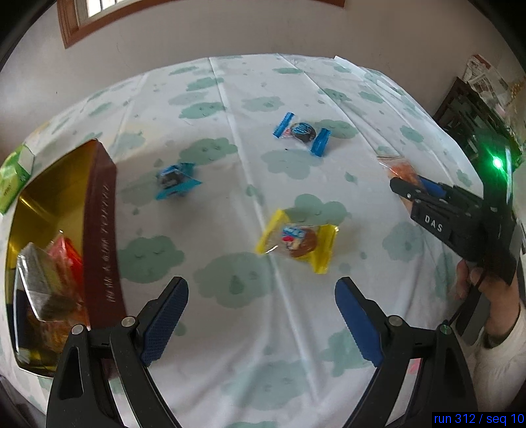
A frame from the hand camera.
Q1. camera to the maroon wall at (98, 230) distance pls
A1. 13.0 centimeters

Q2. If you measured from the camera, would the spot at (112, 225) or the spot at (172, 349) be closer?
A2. the spot at (172, 349)

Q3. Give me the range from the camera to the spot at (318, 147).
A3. 21.5 centimeters

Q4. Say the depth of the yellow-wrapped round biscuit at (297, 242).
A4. 14.8 centimeters

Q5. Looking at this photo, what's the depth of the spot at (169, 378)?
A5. 11.3 centimeters

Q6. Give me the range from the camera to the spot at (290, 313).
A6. 14.5 centimeters

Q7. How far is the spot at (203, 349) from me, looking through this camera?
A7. 12.8 centimeters

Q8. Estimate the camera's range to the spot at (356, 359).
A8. 12.8 centimeters

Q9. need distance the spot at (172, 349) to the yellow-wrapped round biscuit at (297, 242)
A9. 13.0 centimeters

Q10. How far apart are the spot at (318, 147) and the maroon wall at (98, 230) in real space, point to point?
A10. 23.9 centimeters

